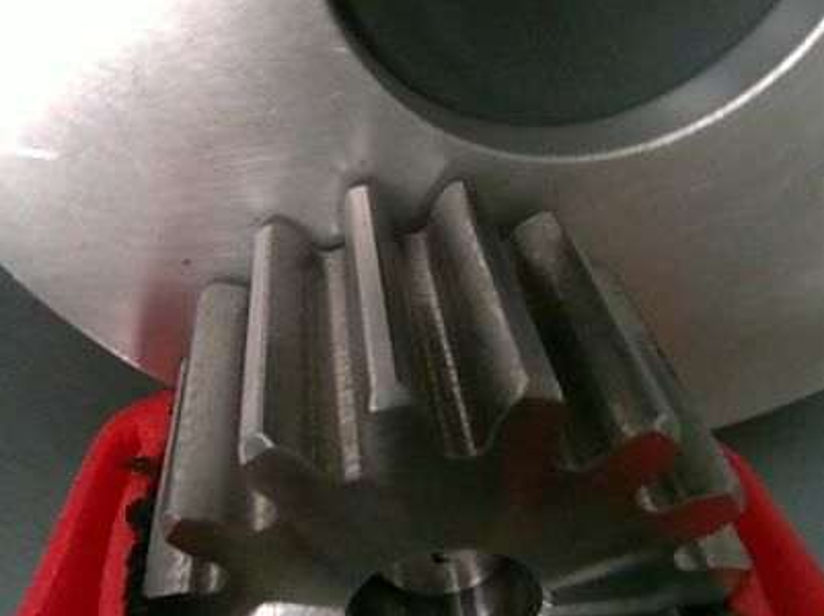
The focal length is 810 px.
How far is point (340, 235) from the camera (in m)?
0.08
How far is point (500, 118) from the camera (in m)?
0.09
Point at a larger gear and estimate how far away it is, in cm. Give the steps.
Position in the image: (451, 502)
Edge pixels: (169, 451), (720, 451)
Size in the image = 720 - 169 = 551 px
True size: about 4.6 cm
Distance = focal length * true size / size in the image = 810 * 4.6 / 551 = 6.8 cm
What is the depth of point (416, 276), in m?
0.07
